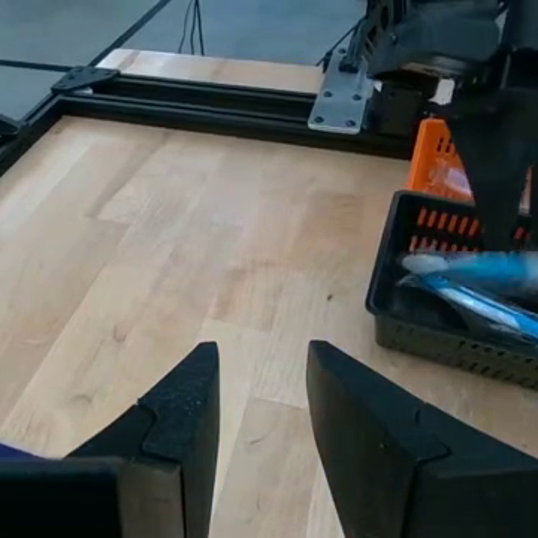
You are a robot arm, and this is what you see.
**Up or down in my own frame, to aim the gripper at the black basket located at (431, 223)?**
down

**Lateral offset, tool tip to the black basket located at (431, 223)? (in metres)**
0.138 m to the right

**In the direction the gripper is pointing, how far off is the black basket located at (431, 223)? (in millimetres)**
228 mm

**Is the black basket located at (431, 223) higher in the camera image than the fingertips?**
yes

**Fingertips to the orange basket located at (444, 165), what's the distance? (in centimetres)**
36.2 cm

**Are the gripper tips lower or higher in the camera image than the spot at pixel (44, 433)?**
higher

